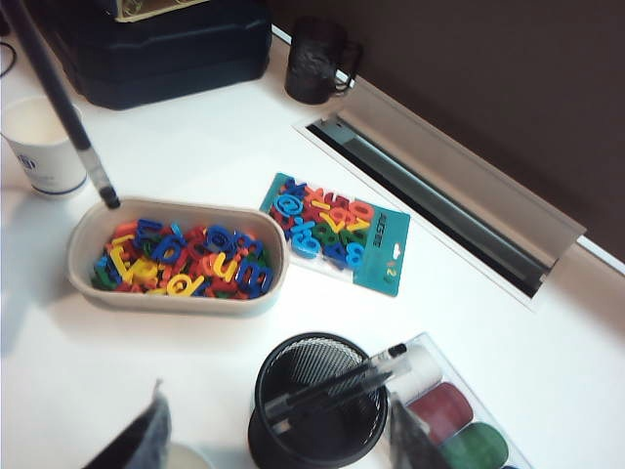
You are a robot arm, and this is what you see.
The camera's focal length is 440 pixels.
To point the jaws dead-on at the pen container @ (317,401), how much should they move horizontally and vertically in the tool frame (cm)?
0.5 to the right; 19.5 down
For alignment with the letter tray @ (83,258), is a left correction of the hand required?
yes
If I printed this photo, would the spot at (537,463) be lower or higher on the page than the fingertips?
lower
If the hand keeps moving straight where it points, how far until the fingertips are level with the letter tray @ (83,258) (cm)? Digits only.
25.9
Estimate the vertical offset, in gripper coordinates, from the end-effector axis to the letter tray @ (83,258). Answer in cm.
14.4 down
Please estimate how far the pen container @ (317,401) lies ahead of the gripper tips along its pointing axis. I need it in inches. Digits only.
6.0
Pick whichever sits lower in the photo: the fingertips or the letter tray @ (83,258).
the fingertips
